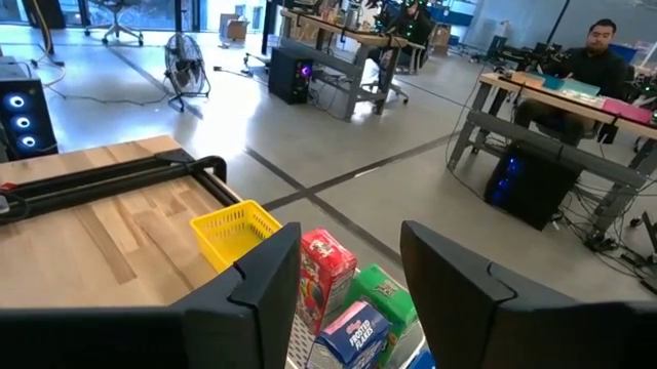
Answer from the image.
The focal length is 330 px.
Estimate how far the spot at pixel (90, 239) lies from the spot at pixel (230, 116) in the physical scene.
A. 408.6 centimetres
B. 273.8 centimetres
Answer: B
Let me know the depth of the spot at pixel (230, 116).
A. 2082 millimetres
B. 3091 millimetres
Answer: B
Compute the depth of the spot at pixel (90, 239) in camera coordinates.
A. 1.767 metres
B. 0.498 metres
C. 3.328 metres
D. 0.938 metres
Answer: B
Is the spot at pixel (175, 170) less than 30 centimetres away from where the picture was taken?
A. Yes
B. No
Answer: B
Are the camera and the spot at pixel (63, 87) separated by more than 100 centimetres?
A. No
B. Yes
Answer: B
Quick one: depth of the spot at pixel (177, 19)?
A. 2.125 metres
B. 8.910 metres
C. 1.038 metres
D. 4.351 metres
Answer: D
